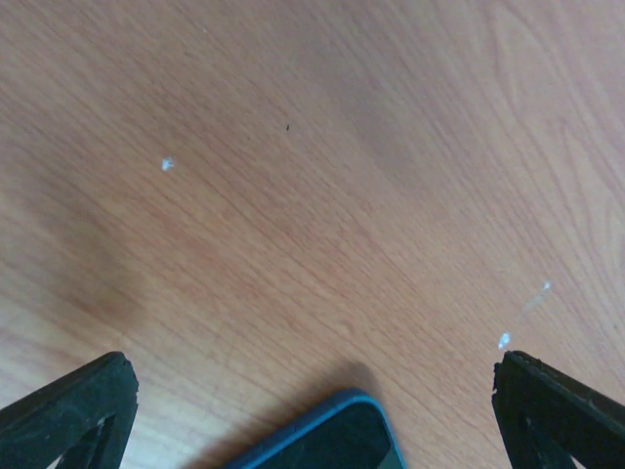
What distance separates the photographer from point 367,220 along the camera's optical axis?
13.6cm

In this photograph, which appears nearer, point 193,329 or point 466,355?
point 193,329

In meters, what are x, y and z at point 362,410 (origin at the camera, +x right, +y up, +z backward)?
(0.019, -0.063, -0.138)

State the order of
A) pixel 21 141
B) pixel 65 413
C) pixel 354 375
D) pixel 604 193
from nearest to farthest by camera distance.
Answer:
pixel 65 413 → pixel 21 141 → pixel 354 375 → pixel 604 193

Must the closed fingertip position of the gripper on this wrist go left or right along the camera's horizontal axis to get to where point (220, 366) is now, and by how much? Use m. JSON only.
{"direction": "left", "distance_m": 0.030}

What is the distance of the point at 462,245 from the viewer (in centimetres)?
15.6

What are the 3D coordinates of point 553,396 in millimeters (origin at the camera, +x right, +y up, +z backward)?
(46, -30, -72)

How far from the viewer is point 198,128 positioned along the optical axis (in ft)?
0.361

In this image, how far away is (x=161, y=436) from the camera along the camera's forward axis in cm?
11.7

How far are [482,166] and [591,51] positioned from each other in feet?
0.270

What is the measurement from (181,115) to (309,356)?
0.088m

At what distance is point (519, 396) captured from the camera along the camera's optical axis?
0.083 meters

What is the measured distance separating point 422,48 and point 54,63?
0.115 meters

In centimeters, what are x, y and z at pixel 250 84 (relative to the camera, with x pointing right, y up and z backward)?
(-1.8, 4.5, -11.4)

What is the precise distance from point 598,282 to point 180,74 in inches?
8.57

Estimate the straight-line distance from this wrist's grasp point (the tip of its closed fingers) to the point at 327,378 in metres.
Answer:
0.047

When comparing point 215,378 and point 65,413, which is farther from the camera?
point 215,378

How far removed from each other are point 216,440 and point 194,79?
112 millimetres

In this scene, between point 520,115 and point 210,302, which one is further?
point 520,115

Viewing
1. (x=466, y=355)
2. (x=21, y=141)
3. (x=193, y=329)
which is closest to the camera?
(x=21, y=141)

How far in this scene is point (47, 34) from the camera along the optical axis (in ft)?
0.306

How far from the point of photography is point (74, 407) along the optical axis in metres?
0.072

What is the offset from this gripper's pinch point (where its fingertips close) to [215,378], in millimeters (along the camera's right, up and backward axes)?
(-31, -11, -27)

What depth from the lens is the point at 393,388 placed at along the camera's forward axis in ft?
0.494

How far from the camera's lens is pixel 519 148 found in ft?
0.532

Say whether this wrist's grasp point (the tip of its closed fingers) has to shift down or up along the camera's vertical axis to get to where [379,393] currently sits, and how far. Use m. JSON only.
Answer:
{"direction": "down", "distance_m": 0.027}
